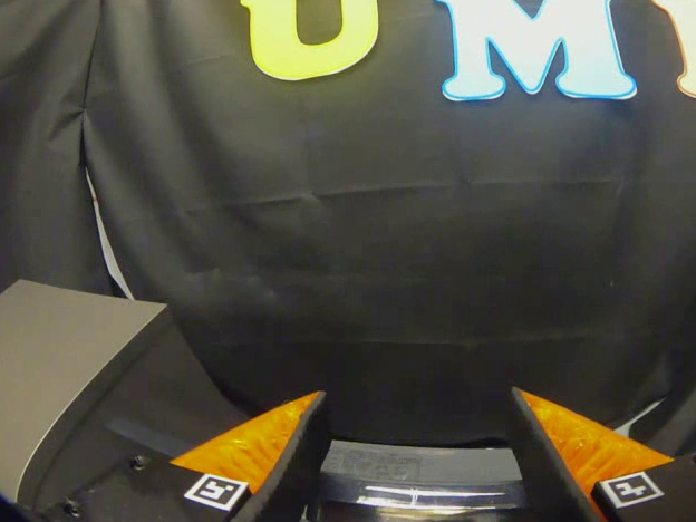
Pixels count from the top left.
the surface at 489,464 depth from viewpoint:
0.284 m
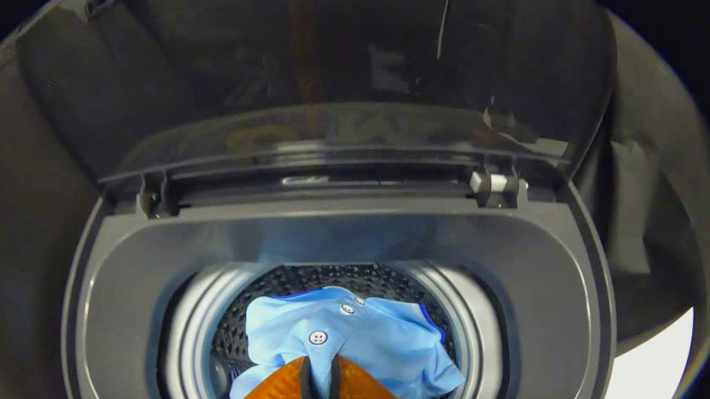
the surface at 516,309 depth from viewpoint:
0.160 m
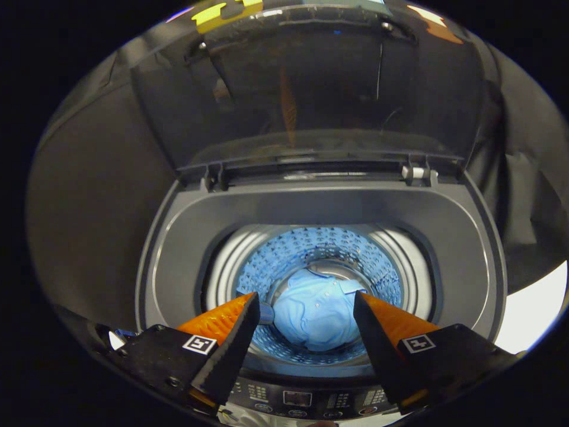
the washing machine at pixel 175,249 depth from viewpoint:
0.198 m
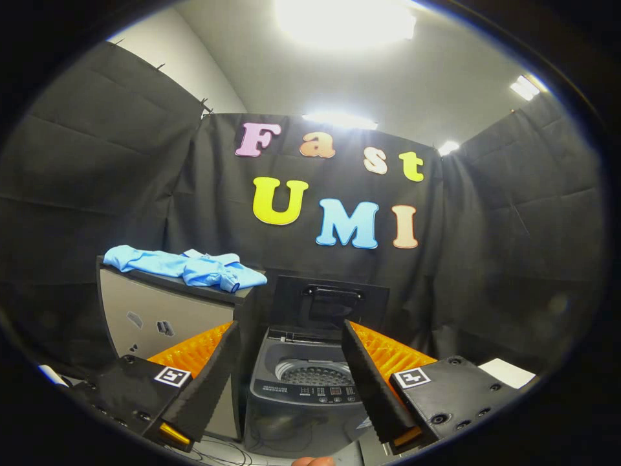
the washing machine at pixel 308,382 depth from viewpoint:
0.442 m
